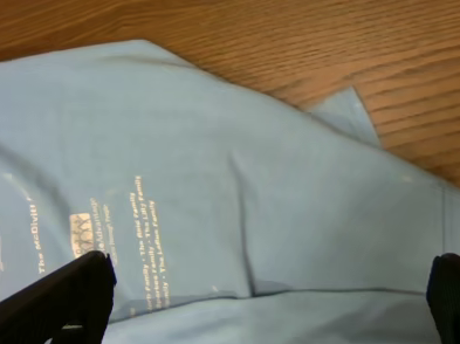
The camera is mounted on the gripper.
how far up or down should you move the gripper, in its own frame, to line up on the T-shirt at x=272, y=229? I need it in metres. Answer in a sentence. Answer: Move the gripper 0.121 m down.
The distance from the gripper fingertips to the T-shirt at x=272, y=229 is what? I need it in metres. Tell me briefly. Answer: 0.208 m away.
